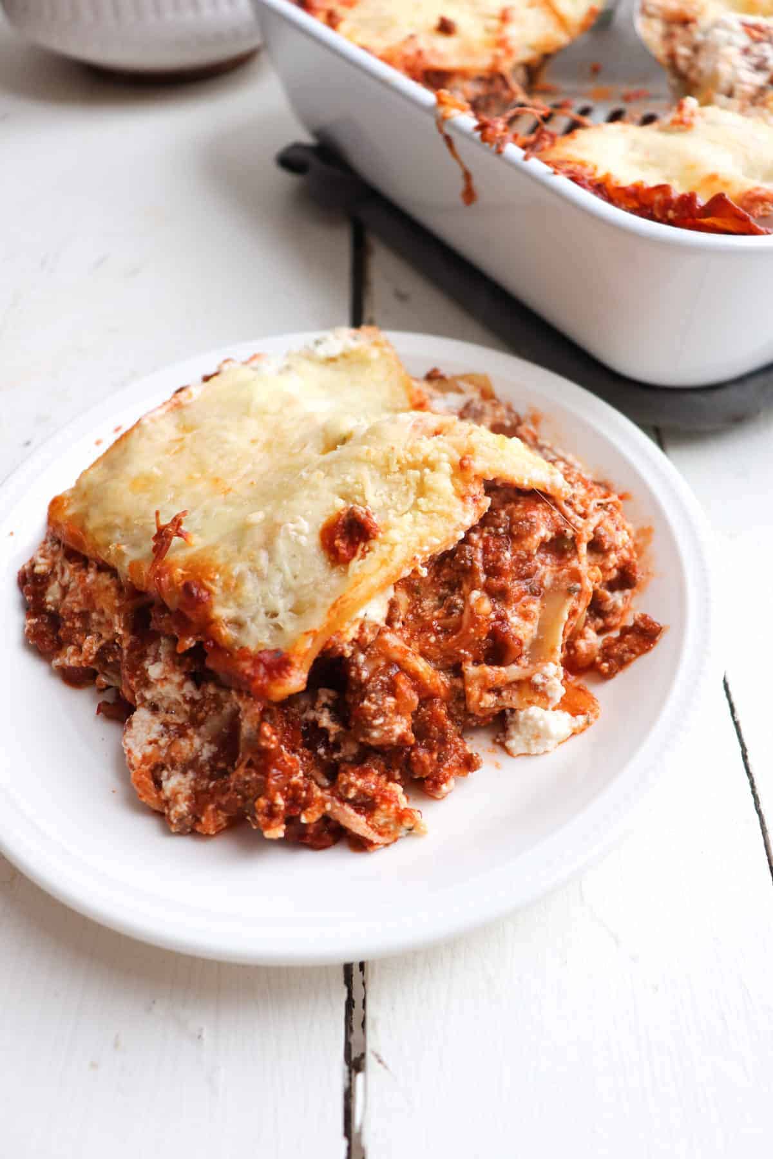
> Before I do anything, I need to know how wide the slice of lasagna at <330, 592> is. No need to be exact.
12 cm.
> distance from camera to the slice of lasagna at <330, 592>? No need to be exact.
36 cm.
